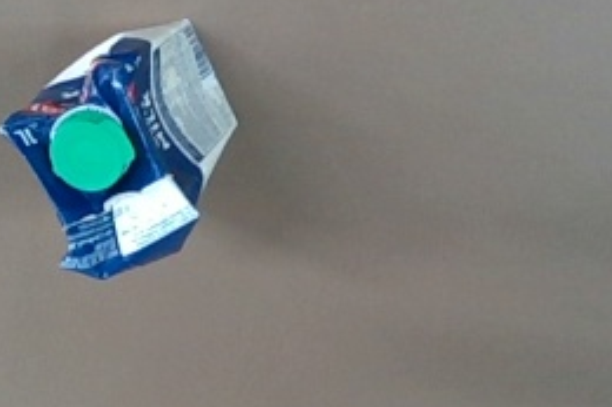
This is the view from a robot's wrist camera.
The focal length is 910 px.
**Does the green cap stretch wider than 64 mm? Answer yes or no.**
No.

